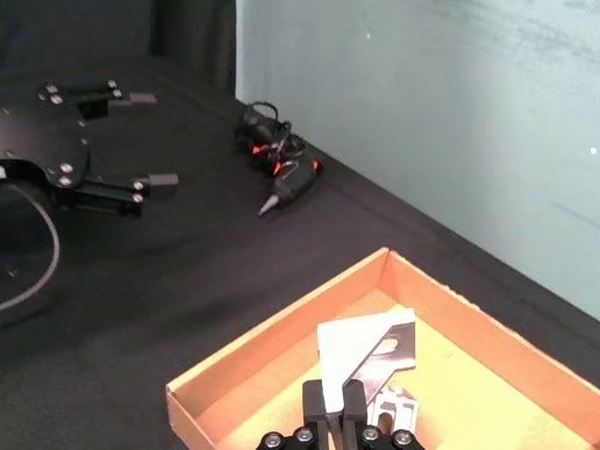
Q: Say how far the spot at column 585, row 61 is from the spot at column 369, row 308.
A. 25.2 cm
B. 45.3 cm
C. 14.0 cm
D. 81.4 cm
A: B
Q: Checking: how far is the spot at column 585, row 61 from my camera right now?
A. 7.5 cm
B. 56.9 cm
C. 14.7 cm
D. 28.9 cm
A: B
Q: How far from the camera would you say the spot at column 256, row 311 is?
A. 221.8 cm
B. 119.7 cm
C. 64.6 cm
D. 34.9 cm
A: D
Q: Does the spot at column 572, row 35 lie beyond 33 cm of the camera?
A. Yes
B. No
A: A
